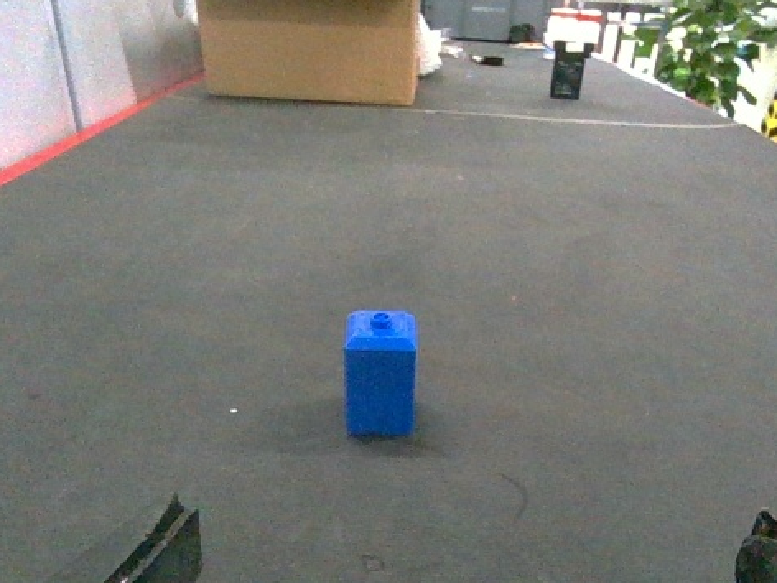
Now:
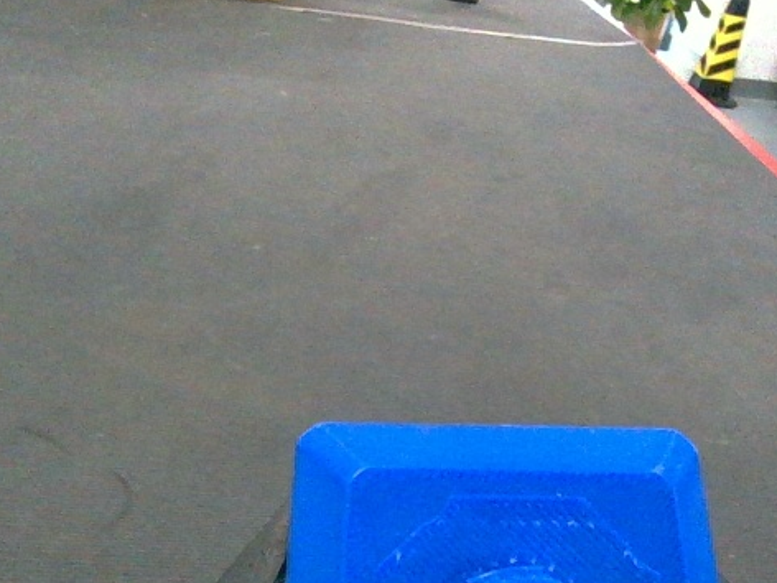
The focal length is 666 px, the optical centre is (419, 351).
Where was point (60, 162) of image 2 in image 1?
[307, 237]
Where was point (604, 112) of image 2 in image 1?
[745, 181]
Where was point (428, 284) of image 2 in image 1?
[674, 323]
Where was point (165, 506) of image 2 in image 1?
[559, 498]
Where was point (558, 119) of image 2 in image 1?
[707, 189]
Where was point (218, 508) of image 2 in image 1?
[604, 499]
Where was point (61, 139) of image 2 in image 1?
[297, 220]
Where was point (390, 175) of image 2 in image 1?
[589, 238]
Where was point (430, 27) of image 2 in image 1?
[552, 119]
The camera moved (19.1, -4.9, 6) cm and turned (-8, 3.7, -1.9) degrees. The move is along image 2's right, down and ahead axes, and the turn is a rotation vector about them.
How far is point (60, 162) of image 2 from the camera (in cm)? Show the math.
In image 1: (307, 237)
Lens distortion: small
With the camera's turn undone = (307, 237) rotated by (8, -3.7, 1.9) degrees = (263, 131)
Parallax in x = 263 - 60 = 203 px
Pixels from centre = 263 - 419 = -156 px
Depth = (focal length * move right - pixels from centre * move ahead) / parallax = (666 * 19.1 - (-156) * 6) / 203 = (12720.6 - (-936)) / 203 = 13656.6 / 203 = 67.3 cm
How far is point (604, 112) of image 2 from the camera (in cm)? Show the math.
In image 1: (745, 181)
Lens distortion: small
With the camera's turn undone = (745, 181) rotated by (8, -3.7, 1.9) degrees = (713, 95)
Parallax in x = 713 - 604 = 109 px
Pixels from centre = 713 - 419 = 294 px
Depth = (focal length * move right - pixels from centre * move ahead) / parallax = (666 * 19.1 - 294 * 6) / 109 = (12720.6 - 1764) / 109 = 10956.6 / 109 = 100.5 cm
